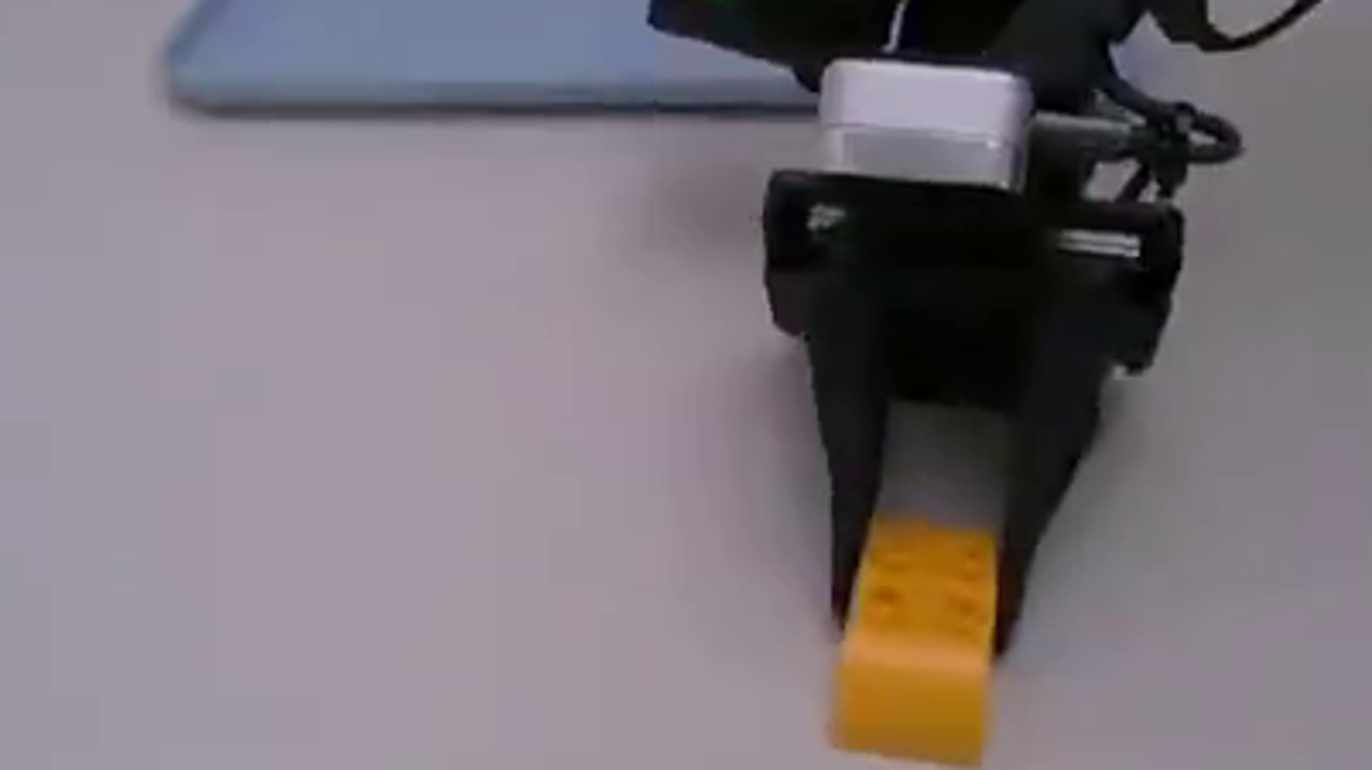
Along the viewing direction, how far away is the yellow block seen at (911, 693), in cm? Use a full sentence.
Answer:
In camera coordinates, the yellow block seen at (911, 693) has a depth of 28.4 cm.
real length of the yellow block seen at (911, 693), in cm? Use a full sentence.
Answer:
From one end to the other, the yellow block seen at (911, 693) is roughly 5.1 cm.
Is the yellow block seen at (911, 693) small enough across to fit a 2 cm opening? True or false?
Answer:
false
